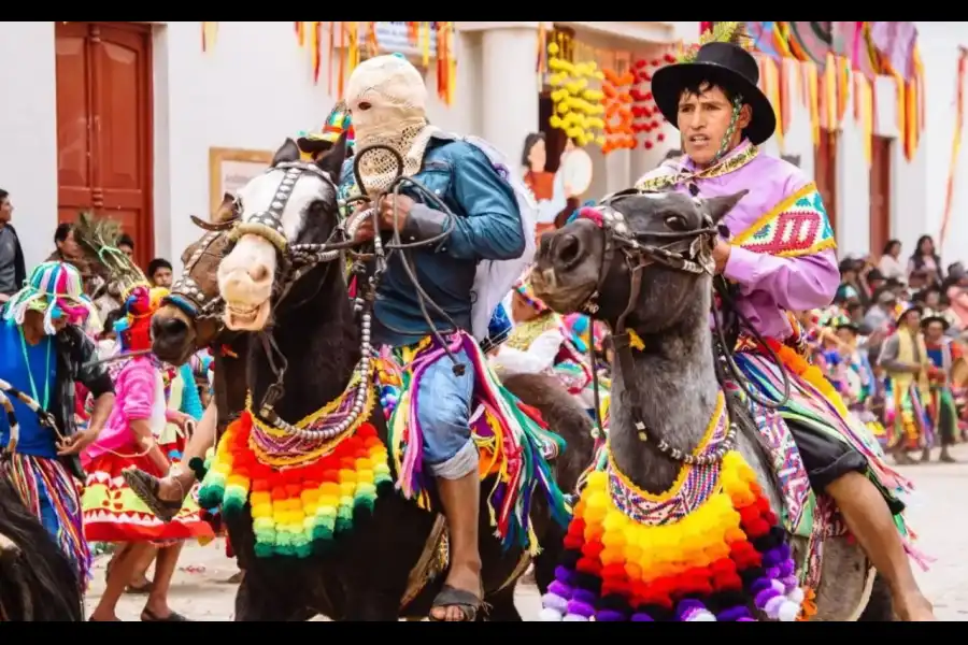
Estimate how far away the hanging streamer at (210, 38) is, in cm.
1642.2
